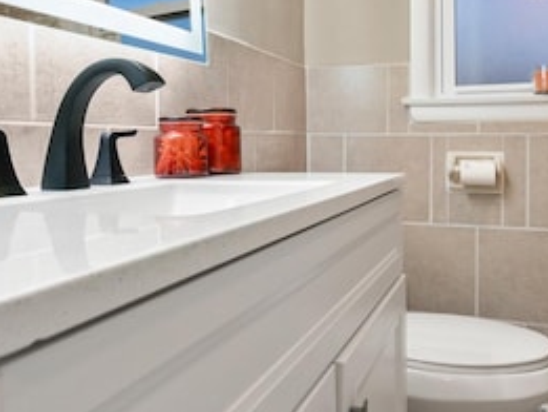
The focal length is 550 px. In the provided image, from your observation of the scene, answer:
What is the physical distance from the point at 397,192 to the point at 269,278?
0.57 meters

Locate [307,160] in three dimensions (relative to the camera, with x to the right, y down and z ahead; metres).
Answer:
(0.13, -0.17, 1.92)

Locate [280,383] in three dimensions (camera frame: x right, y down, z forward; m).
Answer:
(0.01, 0.16, 0.54)

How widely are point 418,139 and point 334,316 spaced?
1170 millimetres

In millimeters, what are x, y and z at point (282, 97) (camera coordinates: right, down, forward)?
(34, -347, 1706)

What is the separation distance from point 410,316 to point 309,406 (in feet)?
3.46

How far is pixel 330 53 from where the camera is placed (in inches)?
72.0

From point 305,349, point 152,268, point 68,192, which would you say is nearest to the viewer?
point 152,268

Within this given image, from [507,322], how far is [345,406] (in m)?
1.10

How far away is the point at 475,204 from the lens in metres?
1.68

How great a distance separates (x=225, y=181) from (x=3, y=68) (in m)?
0.41

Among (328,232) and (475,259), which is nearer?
(328,232)

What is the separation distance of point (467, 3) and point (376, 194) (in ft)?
3.84

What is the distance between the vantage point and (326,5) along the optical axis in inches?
71.5

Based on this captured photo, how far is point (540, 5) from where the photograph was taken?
1608 millimetres

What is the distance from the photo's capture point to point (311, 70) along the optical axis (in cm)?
186

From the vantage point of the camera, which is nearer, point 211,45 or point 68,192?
point 68,192

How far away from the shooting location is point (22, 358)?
264 millimetres

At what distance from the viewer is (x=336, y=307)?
70 cm

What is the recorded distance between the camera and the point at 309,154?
1915mm

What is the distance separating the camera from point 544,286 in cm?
162

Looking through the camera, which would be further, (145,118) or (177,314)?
(145,118)

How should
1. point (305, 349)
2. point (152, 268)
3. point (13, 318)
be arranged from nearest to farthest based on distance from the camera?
1. point (13, 318)
2. point (152, 268)
3. point (305, 349)
